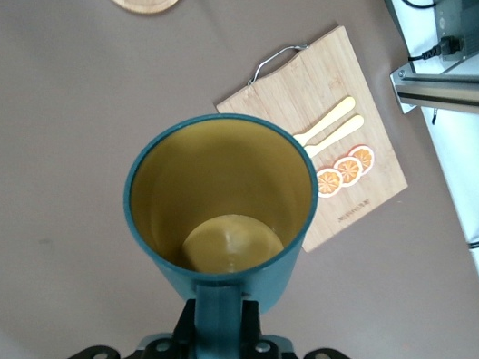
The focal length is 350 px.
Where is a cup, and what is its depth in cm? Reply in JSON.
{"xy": [223, 184], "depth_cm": 20.7}
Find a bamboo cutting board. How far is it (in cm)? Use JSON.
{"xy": [324, 74], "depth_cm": 57.2}
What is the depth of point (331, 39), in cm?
55.6
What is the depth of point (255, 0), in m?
0.53
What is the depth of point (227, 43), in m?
0.54
